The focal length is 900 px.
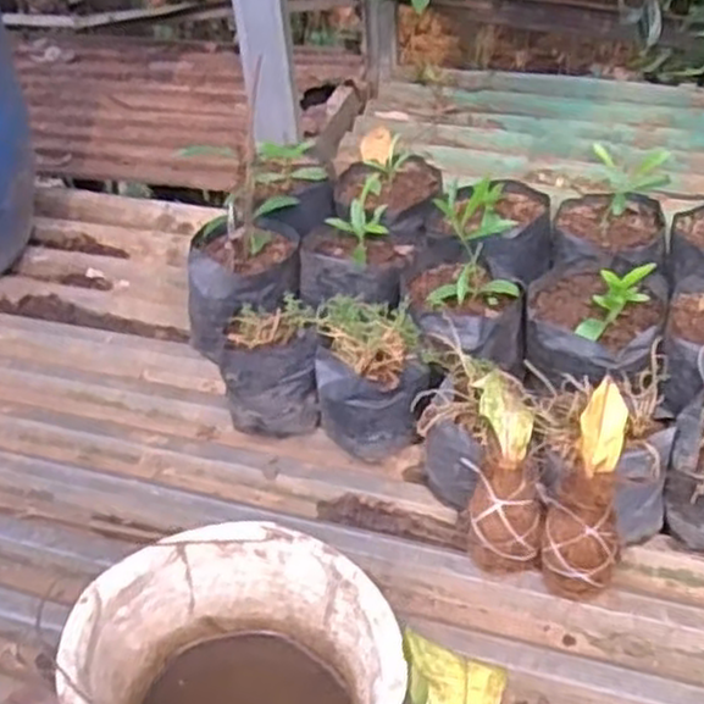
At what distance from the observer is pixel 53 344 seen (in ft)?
4.071

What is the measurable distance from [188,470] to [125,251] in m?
0.480

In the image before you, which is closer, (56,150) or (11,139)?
(11,139)

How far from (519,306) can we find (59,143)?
1040 millimetres

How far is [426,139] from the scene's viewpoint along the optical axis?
5.087 ft

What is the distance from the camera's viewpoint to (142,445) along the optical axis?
3.542 feet

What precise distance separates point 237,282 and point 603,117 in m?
0.841

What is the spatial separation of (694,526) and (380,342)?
378 millimetres

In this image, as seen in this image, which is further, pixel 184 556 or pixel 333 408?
pixel 333 408

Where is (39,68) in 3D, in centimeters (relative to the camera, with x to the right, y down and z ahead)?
(-66.4, -60.3, 191.5)

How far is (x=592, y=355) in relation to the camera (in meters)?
0.967

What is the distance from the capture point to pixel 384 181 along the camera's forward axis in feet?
3.952

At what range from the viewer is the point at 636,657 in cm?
84.2

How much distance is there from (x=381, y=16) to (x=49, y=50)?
75.6cm

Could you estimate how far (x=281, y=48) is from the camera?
1.258 m

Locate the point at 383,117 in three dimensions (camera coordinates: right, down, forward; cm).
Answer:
(5.7, -42.2, 160.2)

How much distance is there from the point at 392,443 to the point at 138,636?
35.9 centimetres

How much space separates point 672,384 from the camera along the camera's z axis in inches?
37.31

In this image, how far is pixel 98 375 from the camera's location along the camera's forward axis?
3.879ft

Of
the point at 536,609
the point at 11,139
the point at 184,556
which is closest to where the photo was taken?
the point at 184,556

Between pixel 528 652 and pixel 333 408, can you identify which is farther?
pixel 333 408

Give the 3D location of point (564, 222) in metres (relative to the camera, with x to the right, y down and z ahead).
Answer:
(0.270, -0.164, 1.128)

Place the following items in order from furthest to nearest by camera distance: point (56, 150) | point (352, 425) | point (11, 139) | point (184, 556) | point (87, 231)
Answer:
point (56, 150) → point (87, 231) → point (11, 139) → point (352, 425) → point (184, 556)
